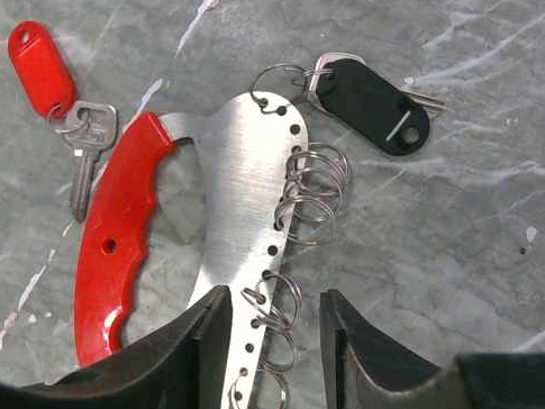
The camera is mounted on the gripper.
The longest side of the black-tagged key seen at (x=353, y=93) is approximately 1.9 inches.
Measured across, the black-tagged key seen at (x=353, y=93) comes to 0.9 inches.
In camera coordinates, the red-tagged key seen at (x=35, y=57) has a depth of 7.7 inches.
